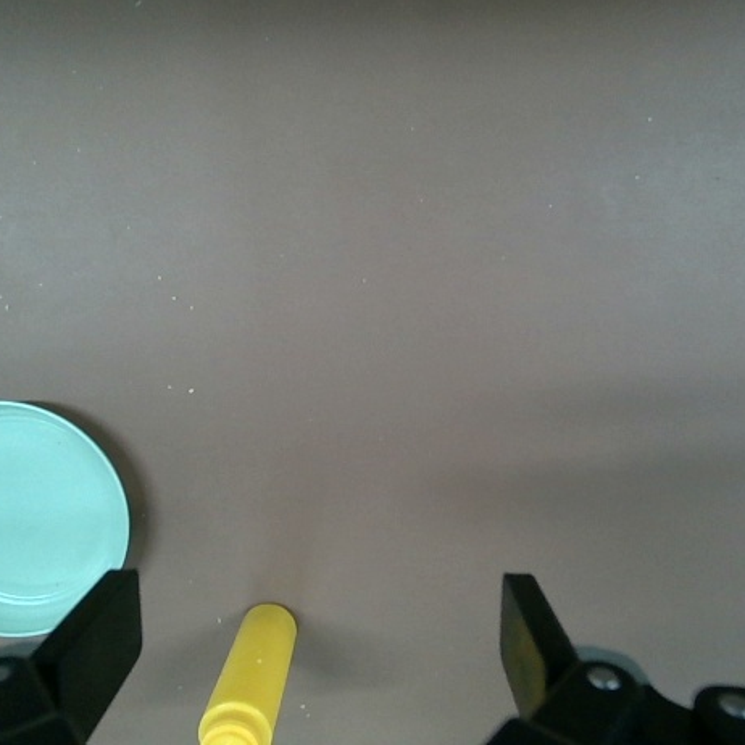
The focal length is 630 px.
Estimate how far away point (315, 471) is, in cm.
52.3
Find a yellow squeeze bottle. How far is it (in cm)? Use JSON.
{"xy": [241, 716], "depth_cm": 39.8}
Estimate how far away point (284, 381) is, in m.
0.515
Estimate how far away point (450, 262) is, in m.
0.505
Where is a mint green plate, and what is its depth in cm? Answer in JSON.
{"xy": [4, 502], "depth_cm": 52.1}
